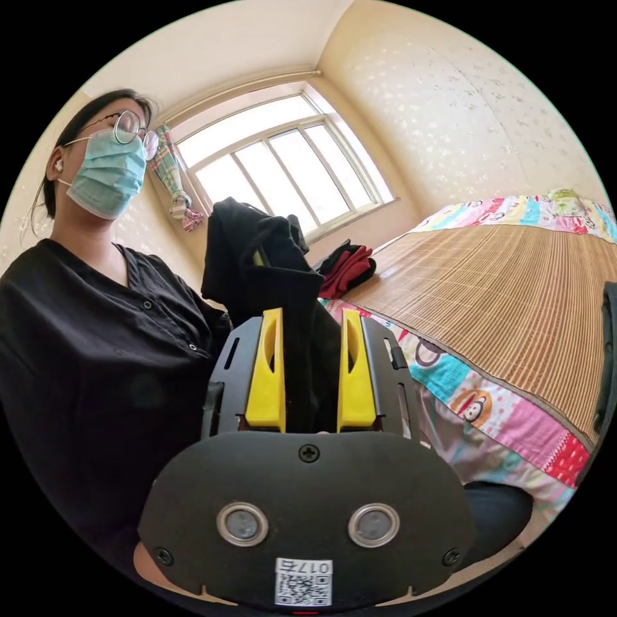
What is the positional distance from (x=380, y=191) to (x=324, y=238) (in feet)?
4.000

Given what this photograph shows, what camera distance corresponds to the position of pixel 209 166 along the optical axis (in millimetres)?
1761

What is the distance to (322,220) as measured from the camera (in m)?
2.251

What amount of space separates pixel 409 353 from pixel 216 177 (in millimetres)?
2871

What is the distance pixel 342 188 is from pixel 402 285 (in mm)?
2091

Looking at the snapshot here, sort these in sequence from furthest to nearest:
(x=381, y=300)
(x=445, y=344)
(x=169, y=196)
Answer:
(x=169, y=196)
(x=381, y=300)
(x=445, y=344)

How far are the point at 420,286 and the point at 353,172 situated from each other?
2.411 meters

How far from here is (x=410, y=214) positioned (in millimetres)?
2137

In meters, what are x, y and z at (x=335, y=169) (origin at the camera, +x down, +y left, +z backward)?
(-2.080, -0.377, -2.080)

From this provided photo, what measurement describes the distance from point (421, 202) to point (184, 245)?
3.347m

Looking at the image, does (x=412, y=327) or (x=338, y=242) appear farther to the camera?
(x=338, y=242)

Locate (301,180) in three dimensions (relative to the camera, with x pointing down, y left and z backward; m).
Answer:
(-1.827, 0.115, -2.060)

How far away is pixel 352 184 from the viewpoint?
2.178 meters

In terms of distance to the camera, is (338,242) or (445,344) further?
(338,242)

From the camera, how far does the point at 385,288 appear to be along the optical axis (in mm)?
906

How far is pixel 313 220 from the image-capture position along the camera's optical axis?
2.216 meters

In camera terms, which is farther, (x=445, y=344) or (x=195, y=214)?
(x=195, y=214)

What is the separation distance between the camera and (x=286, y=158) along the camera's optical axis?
1.933 meters

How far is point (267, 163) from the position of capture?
1.916m

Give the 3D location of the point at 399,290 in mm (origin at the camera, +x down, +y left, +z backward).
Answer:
(-119, -436, -807)

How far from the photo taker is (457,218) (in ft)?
3.854

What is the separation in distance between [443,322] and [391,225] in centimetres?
219.6

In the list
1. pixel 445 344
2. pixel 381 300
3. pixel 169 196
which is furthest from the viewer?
pixel 169 196
